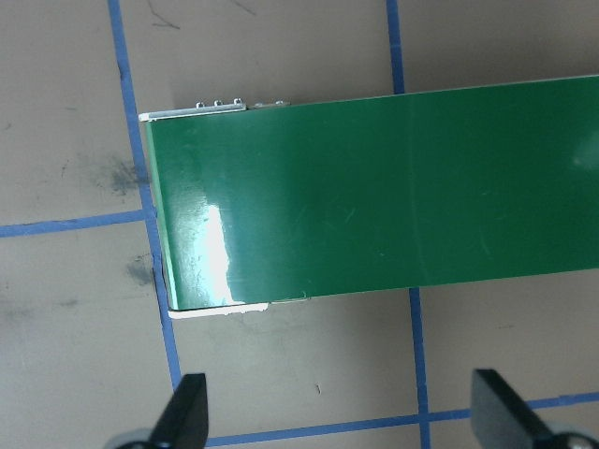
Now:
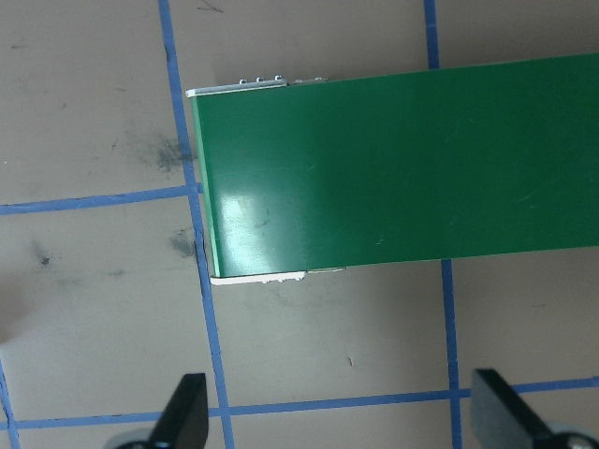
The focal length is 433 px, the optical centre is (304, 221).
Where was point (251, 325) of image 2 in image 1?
[214, 355]
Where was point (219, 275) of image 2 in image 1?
[177, 308]
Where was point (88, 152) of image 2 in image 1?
[36, 175]
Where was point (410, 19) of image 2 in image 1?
[374, 39]
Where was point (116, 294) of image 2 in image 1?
[69, 325]
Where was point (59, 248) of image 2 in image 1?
[5, 277]
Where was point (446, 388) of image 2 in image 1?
[416, 412]
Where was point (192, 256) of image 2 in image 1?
[150, 284]
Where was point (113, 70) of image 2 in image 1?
[62, 88]
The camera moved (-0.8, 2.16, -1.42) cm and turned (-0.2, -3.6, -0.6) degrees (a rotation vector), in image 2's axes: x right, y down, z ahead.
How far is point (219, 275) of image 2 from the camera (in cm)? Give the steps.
In image 1: (177, 308)
Lens distortion: small
Without the rotation = (177, 308) rotated by (0.2, 3.6, 0.6) degrees = (205, 304)
Disparity in y = 304 - 275 = 29 px
Pixels from centre = 304 - 221 = 83 px
Depth = (focal length · move down - pixels from centre · move ahead) / disparity = (433 · 2.16 - 83 · (-1.42)) / 29 = (935.28 - (-117.86)) / 29 = 1053.14 / 29 = 36.3 cm
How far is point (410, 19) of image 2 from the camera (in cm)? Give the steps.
In image 1: (374, 39)
Lens distortion: small
Without the rotation = (374, 39) rotated by (0.2, 3.6, 0.6) degrees = (404, 36)
Disparity in y = 36 - 19 = 17 px
Pixels from centre = 36 - 221 = -185 px
Depth = (focal length · move down - pixels from centre · move ahead) / disparity = (433 · 2.16 - (-185) · (-1.42)) / 17 = (935.28 - 262.7) / 17 = 672.58 / 17 = 39.6 cm
